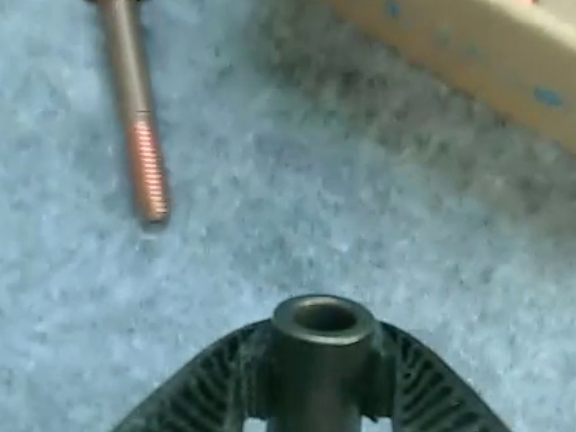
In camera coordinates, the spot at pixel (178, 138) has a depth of 177 mm.
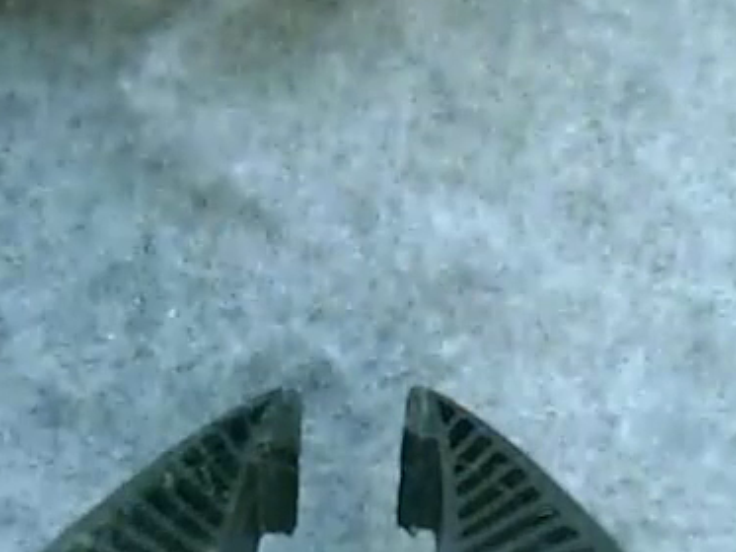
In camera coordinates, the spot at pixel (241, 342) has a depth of 137 mm.
